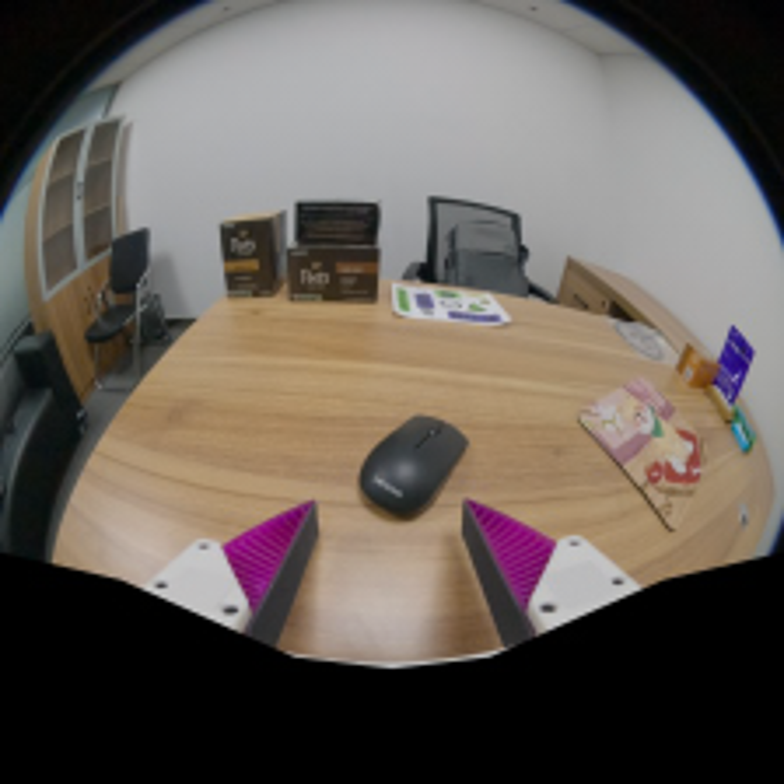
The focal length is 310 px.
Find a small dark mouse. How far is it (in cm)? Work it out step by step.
Location: (411, 467)
Edge pixels: (381, 442), (439, 481)
Size in pixels = √((439 - 381)² + (481 - 442)²) = 70 px
Actual size ≈ 5.4 cm
Depth = focal length × actual size / size in pixels = 310 × 5.4 / 70 = 23.9 cm
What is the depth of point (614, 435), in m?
0.294
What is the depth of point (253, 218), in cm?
39.6
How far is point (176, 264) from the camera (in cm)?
152.5
